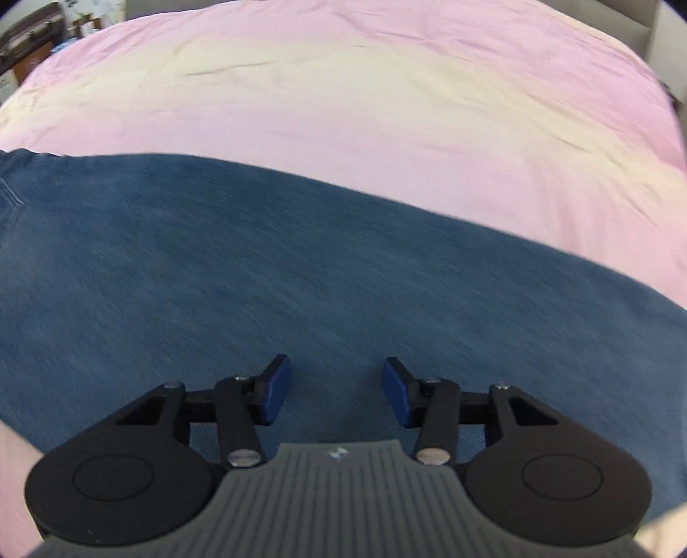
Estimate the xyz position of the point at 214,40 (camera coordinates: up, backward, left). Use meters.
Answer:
(0.448, -0.412, 0.233)

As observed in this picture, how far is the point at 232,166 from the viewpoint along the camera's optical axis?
22.4 centimetres

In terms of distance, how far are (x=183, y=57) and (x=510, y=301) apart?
23.01 inches

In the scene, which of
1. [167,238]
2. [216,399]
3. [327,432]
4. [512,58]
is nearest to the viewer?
[216,399]

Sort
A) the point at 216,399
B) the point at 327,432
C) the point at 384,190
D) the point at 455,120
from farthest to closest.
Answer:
the point at 455,120
the point at 384,190
the point at 327,432
the point at 216,399

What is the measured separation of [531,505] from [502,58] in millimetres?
585

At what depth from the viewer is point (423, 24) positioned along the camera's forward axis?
412 mm

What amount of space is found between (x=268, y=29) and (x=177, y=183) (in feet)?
1.413

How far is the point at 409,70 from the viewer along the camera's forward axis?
0.347 m

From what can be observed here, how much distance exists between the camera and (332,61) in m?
0.354

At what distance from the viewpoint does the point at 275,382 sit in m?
0.102

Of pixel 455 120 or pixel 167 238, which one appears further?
pixel 455 120

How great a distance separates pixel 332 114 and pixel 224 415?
0.992 feet

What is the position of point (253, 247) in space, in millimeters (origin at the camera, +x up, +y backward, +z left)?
(27, -198, 58)

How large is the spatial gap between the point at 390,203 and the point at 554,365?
14.9cm

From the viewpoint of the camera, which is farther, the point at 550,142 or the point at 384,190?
the point at 550,142

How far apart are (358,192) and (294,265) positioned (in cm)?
6.8

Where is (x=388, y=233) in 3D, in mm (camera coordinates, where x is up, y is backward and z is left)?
(35, -199, -28)

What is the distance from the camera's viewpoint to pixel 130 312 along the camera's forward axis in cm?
18.7

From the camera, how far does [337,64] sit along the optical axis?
34.9 centimetres

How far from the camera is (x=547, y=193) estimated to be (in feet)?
0.852

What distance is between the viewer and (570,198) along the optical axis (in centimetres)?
25.9

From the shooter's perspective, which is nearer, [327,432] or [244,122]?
[327,432]
